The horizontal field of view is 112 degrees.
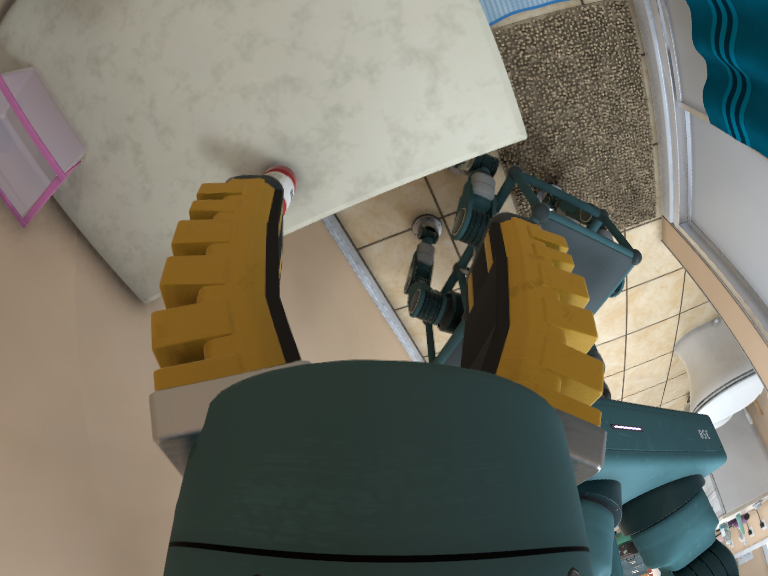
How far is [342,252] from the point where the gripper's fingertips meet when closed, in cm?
111.1

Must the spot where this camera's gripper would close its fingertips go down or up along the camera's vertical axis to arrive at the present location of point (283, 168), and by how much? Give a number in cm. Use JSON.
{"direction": "up", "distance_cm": 9.3}

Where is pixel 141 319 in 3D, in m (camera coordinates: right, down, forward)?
(-0.316, 0.041, 0.444)

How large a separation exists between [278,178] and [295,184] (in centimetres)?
2.4

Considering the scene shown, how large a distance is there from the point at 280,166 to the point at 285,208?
0.050 m

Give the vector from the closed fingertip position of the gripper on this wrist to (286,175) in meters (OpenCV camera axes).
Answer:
(-0.082, -0.084, 0.199)

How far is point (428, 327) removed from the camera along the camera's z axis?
1.035 metres

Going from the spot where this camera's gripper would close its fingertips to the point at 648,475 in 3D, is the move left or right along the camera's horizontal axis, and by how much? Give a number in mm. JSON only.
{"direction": "right", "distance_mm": 339}

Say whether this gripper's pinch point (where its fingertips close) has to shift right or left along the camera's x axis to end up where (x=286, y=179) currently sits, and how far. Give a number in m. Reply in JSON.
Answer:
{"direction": "left", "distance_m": 0.081}

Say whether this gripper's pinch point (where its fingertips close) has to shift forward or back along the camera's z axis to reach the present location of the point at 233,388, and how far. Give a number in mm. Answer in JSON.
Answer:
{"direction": "back", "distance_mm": 67}

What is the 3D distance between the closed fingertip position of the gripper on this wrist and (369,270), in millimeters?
1245

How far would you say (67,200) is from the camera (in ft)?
1.120

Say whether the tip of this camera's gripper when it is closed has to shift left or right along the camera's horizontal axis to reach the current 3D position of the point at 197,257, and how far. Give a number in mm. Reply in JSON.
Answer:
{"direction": "left", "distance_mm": 39}

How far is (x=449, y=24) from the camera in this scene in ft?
0.823

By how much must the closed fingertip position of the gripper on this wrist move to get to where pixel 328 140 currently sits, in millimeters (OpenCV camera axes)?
(-47, -114, 198)

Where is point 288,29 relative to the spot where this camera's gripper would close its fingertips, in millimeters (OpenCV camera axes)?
(-74, -190, 135)

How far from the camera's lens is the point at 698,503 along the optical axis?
0.393 meters

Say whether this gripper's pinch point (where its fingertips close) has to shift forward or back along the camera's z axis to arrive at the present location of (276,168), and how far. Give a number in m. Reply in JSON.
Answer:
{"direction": "forward", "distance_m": 0.202}

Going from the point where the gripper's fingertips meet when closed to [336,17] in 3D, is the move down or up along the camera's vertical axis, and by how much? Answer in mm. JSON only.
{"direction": "up", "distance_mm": 195}

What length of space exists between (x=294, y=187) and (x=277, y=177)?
0.071 feet
